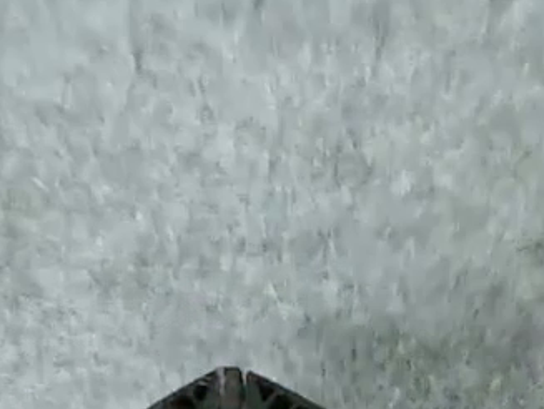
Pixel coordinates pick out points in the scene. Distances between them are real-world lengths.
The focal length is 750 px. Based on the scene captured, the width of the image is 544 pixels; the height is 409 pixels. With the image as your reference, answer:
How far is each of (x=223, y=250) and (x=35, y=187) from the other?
0.154 feet

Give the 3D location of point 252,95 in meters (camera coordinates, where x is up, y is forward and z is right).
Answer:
(0.025, 0.175, -0.005)

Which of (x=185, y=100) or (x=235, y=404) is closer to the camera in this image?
(x=235, y=404)

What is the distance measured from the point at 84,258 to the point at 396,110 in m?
0.077

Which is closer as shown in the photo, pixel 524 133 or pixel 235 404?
pixel 235 404

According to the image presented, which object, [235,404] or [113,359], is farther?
[113,359]

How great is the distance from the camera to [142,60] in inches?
7.12

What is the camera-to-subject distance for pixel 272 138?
17.1 centimetres

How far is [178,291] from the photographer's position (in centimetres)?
16.5

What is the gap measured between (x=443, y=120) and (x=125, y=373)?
8.8 cm

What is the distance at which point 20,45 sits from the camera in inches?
7.30

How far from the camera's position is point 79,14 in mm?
186

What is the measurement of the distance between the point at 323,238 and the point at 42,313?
65 mm

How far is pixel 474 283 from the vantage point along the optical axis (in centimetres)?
15.7

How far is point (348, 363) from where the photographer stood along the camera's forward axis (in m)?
0.157

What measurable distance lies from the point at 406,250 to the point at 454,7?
55mm

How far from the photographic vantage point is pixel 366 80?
17.1 cm

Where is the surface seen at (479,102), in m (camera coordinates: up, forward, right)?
(0.022, 0.166, 0.045)

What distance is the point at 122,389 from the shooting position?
0.161m

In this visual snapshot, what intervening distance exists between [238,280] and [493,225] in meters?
0.055

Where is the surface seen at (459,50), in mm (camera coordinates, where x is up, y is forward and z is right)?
(34, 170, 41)
